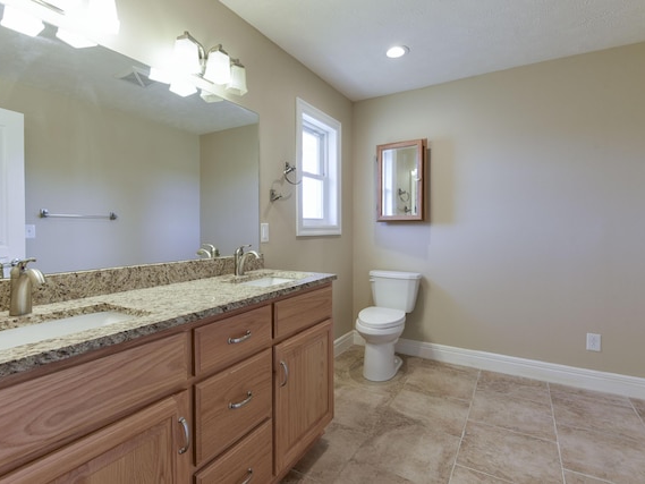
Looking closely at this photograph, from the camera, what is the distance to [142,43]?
1448 millimetres

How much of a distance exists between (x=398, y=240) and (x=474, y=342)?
40.2 inches

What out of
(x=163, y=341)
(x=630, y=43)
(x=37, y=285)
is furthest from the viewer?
(x=630, y=43)

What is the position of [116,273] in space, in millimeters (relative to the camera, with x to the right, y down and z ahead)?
(-849, 130, 1361)

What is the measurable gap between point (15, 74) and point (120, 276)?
0.78m

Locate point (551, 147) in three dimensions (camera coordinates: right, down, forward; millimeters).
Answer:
(1632, -672, 2444)

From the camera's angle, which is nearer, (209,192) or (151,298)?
(151,298)

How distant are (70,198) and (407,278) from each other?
2.28m

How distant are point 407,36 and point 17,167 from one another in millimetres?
2139

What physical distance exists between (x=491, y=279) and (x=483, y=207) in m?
0.56

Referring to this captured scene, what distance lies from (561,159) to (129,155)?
2717 millimetres

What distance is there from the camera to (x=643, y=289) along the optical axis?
7.34 ft

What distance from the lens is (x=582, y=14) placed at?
191 cm

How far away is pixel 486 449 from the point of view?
1.73 meters

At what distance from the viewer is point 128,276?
4.61 ft

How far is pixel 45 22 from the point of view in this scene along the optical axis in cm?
116

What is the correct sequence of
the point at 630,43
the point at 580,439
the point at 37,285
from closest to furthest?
the point at 37,285 < the point at 580,439 < the point at 630,43

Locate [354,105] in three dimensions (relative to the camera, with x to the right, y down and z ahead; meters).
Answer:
(0.30, -1.29, 3.18)

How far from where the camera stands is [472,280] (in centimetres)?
273

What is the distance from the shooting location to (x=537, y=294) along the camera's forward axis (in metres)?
2.52

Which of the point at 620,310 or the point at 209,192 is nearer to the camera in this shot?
the point at 209,192

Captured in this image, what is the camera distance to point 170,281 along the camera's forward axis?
159cm

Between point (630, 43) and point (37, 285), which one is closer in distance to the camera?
point (37, 285)
